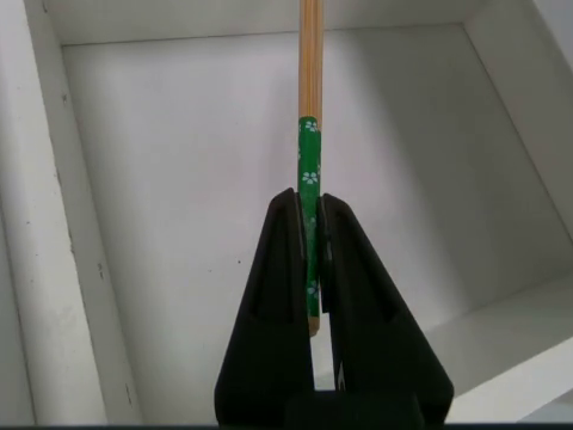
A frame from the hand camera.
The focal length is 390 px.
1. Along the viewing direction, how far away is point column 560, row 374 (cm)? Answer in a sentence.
Relative to the camera, point column 560, row 374 sits at a depth of 15.7 centimeters.
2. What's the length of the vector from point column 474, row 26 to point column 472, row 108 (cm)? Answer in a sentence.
The real-world distance between point column 474, row 26 and point column 472, row 108 is approximately 9.3 centimeters.
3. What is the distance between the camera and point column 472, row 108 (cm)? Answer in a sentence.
The distance between the lens and point column 472, row 108 is 38.2 centimeters.
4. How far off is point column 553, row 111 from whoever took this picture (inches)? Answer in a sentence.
Point column 553, row 111 sits 13.8 inches from the camera.
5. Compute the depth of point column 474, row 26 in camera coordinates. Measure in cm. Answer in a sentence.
The camera sees point column 474, row 26 at a depth of 40.3 centimeters.
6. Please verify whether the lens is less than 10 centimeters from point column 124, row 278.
No
